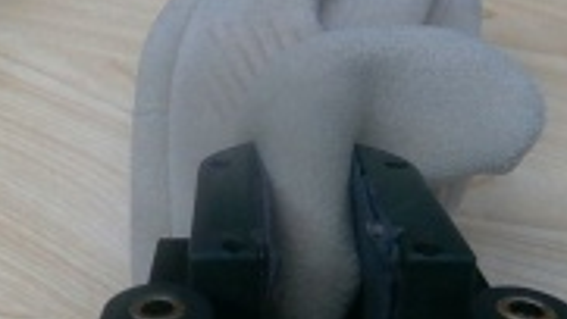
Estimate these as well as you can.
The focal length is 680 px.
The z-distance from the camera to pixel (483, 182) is 8.0 inches.
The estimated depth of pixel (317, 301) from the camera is 3.7 inches.
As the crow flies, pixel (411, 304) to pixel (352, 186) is 1.0 inches.
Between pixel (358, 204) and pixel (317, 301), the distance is 0.6 inches.
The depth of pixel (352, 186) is 3.9 inches.
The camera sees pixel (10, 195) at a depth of 8.6 inches.
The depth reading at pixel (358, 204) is 3.8 inches.
